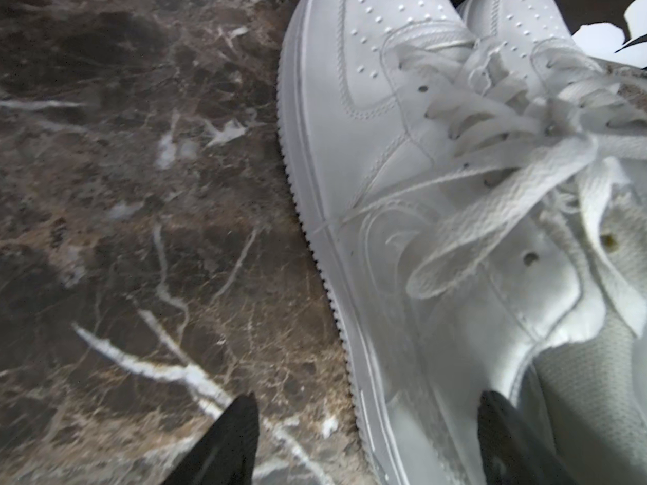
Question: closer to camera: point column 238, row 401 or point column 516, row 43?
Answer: Point column 238, row 401, by the look of it.

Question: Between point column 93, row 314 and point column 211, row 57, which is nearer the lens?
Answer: point column 93, row 314

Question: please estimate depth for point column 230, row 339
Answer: It's 16.7 cm away.

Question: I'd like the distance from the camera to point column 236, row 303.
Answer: I'd say 16.9 cm.

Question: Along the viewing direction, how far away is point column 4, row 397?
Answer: 14.5 cm from the camera.

